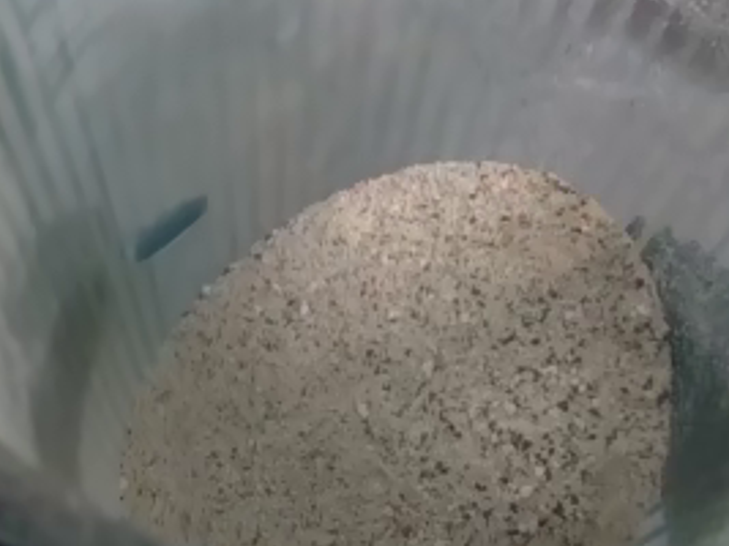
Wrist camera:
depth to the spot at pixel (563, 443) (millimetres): 144
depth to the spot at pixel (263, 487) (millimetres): 139
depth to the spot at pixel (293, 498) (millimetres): 138
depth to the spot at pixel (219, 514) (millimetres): 136
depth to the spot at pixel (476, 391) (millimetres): 147
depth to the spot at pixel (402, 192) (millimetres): 160
